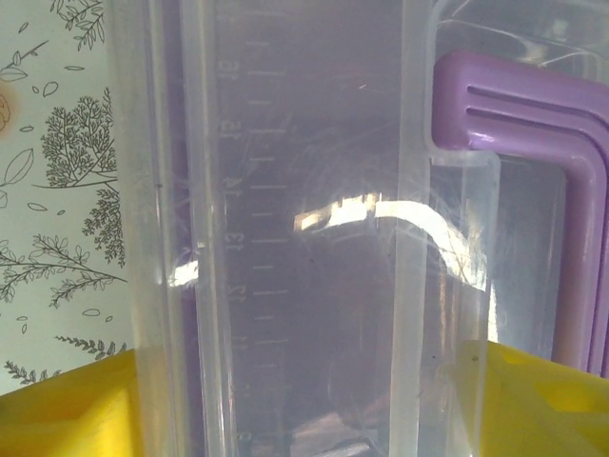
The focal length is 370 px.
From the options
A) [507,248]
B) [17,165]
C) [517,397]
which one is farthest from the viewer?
[507,248]

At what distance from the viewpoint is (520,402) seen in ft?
0.227

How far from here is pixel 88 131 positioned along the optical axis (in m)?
0.179

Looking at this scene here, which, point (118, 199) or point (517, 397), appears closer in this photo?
point (517, 397)

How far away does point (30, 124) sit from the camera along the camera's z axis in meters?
0.175

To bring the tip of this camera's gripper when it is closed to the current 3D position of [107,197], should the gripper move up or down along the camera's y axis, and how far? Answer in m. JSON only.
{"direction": "up", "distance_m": 0.050}

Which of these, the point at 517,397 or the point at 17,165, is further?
the point at 17,165

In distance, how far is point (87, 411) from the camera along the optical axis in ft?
0.213

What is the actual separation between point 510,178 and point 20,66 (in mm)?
256

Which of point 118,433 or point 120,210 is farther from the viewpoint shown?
point 120,210

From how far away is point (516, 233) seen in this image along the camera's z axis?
0.214 metres

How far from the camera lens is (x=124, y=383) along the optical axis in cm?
7.6

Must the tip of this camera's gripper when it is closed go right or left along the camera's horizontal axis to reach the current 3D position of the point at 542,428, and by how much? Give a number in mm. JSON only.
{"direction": "right", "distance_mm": 39}

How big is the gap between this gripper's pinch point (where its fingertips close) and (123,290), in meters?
0.140

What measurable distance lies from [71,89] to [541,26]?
24.8 cm

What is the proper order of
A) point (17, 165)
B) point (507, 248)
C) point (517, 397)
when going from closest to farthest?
point (517, 397) < point (17, 165) < point (507, 248)

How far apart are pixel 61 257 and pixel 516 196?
0.814ft

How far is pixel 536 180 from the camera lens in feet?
0.692

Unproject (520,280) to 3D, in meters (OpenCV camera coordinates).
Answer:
(0.125, 0.030, 0.216)

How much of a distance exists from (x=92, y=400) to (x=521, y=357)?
88 millimetres

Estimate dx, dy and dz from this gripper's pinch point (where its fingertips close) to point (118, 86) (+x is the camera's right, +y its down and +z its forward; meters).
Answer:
(-0.093, -0.103, 0.083)

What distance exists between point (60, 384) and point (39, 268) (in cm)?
14.2

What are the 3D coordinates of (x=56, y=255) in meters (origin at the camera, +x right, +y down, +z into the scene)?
(-0.127, 0.013, 0.186)

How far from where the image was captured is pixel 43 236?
18.4 centimetres

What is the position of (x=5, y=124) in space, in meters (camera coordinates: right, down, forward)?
(-0.143, -0.050, 0.174)

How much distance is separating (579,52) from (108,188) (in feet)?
0.871

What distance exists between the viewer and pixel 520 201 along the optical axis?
8.34 inches
